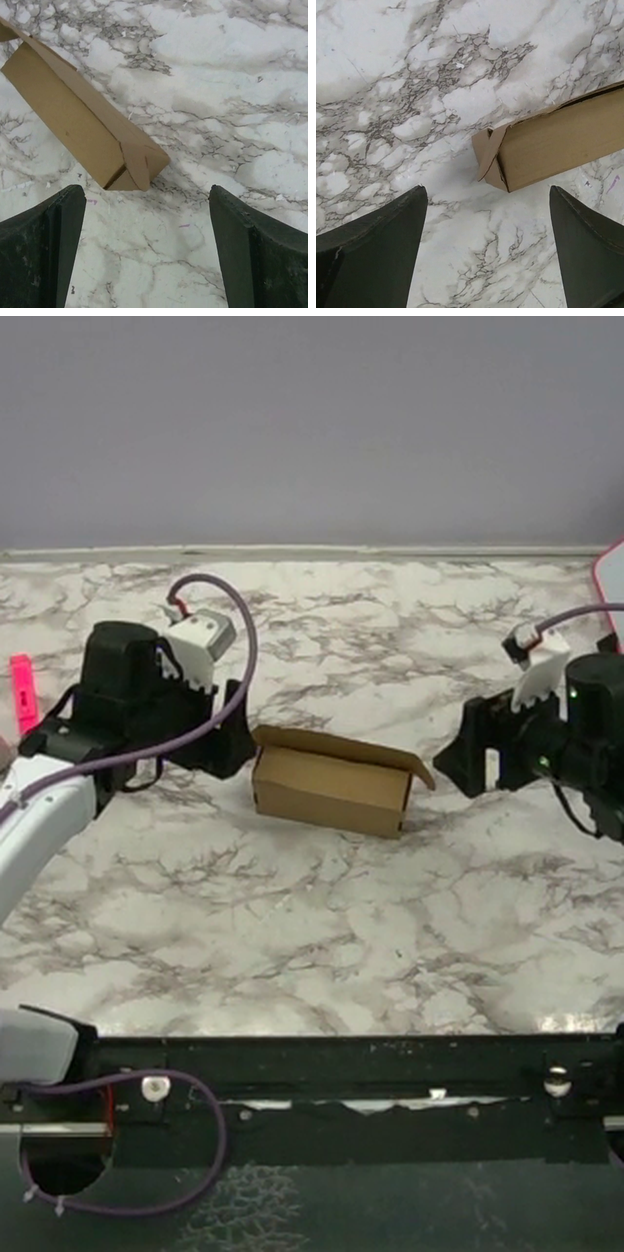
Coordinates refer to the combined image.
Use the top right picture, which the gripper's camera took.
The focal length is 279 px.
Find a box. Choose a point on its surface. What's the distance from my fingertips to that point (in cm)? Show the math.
Where the fingertips would meet: pixel (487, 192), depth: about 14.9 cm
Box: pixel (591, 131), depth: about 22.2 cm
Forward = object depth - fingertip depth = 22.2 - 14.9 = 7.3 cm
Right of the fingertips: about 8.0 cm
Down from the fingertips: about -3.9 cm
Straight-line distance = sqrt(forward^2 + right^2 + down^2) = sqrt(7.3^2 + 8.0^2 + (-3.9)^2) = 11.5 cm
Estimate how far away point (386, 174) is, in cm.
27.6
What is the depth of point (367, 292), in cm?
8.1
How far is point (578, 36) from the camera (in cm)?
32.9
